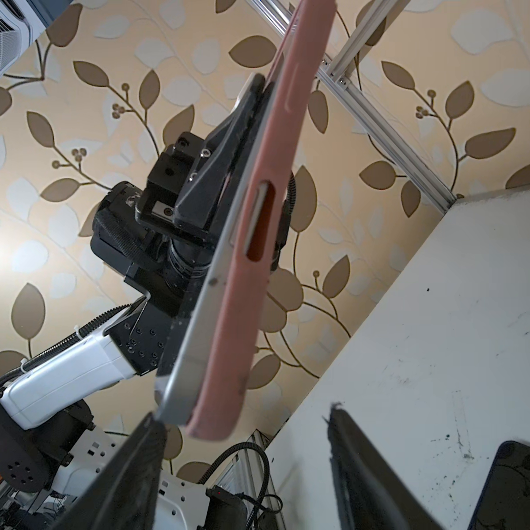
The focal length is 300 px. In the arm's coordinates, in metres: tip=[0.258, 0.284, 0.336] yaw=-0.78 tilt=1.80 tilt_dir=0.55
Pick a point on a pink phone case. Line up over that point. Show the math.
Pink phone case: pixel (264, 274)
Spot straight below the gripper: below the picture
Error right in the picture ≈ 0.039 m
Error up in the picture ≈ -0.007 m (measured in the arm's xy plane; from this camera angle, the point appears above the landing spot)
Picture right, in the arm's axes = (cos(yaw), sin(yaw)) = (cos(-0.78), sin(-0.78)) = (0.711, -0.703)
Picture up, in the arm's axes = (-sin(yaw), cos(yaw)) = (0.703, 0.711)
Move = error right × picture right + error up × picture up = 0.039 × (0.711, -0.703) + (-0.007) × (0.703, 0.711) = (0.023, -0.032) m
Target = tip + move = (0.258, 0.284) + (0.023, -0.032) = (0.281, 0.252) m
Length of the move = √(0.023² + (-0.032)²) = 0.039 m
Already lined up (within 0.02 m)? 0.039 ≥ 0.02, so no
